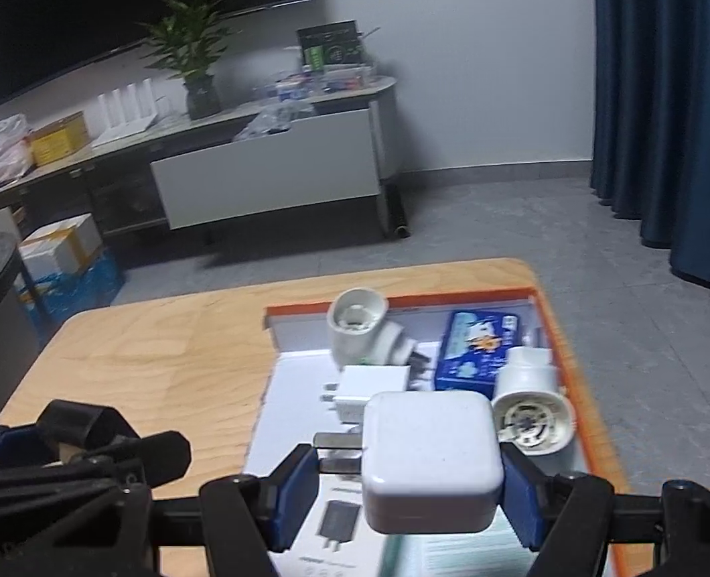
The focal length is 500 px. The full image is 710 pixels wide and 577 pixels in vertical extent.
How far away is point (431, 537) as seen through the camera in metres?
0.236

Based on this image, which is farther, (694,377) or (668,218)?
(668,218)

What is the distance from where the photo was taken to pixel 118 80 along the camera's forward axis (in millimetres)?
1538

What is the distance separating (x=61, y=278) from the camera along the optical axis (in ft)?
4.120

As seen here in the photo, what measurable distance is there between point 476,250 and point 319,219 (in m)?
0.579

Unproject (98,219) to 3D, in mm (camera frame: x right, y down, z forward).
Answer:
(-840, -239, 1469)

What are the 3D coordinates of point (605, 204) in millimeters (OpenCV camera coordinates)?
(832, -299, 1518)

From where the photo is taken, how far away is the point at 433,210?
63.83 inches

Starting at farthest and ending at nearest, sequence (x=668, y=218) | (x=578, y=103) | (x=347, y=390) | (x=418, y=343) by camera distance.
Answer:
(x=578, y=103)
(x=668, y=218)
(x=418, y=343)
(x=347, y=390)

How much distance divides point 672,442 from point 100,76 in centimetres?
198.4

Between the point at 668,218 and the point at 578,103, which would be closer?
the point at 668,218

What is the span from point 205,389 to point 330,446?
0.316m

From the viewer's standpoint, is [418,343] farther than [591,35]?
No

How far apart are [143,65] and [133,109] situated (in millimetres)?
161

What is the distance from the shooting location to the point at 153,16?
1.376m

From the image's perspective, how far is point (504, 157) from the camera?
1706mm

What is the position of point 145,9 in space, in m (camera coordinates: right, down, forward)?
(-0.710, -0.933, 1.361)

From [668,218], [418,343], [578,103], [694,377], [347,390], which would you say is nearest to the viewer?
[347,390]

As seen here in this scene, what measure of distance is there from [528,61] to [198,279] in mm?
1283

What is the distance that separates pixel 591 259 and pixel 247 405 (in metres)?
1.128

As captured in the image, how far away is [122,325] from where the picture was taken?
55.1cm

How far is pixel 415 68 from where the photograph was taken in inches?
61.33

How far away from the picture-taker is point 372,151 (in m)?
1.244
